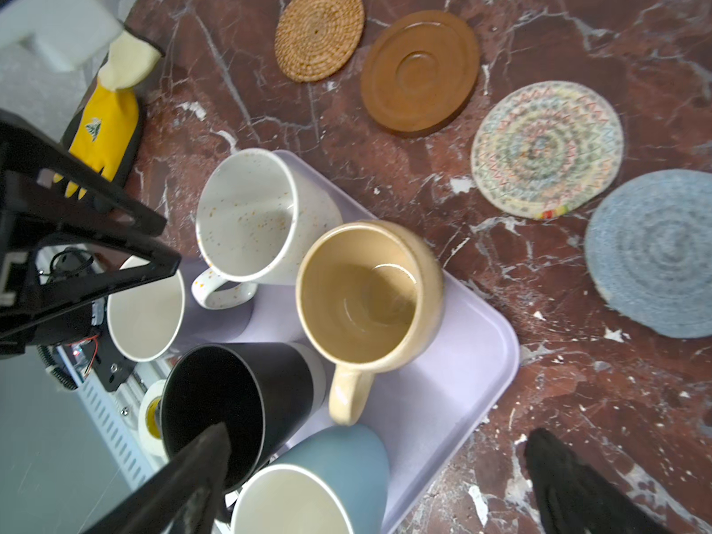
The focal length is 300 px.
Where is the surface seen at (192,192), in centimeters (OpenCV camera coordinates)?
(-19.6, -8.3, 37.7)

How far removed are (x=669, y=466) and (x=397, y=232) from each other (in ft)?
0.775

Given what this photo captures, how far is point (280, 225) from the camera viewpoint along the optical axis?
0.311m

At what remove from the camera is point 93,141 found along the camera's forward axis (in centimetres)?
41.1

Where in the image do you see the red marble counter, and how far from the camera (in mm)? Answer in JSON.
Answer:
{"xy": [649, 70], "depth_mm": 216}

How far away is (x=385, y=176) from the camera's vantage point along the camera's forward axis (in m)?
0.287

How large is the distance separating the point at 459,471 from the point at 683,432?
0.154 metres

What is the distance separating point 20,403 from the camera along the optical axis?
1.496ft

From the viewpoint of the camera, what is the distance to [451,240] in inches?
10.17

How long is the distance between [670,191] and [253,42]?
43.0 centimetres

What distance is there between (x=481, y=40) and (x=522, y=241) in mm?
175

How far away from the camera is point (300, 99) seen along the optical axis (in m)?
0.333

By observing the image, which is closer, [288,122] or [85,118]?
[288,122]

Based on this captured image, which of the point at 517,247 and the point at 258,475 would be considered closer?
the point at 258,475

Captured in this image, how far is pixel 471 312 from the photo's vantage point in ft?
0.794

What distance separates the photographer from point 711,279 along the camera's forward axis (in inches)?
7.31

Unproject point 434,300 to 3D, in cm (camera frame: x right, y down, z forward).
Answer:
(4.9, 1.9, 18.1)

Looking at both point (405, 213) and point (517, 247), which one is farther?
point (405, 213)
